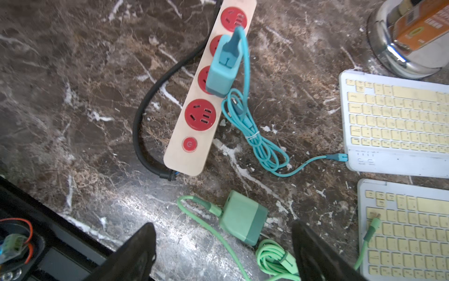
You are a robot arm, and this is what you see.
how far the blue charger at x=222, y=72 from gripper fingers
approximately 12.1cm
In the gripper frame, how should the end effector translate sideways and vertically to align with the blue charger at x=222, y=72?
0.3cm left, 7.4cm up
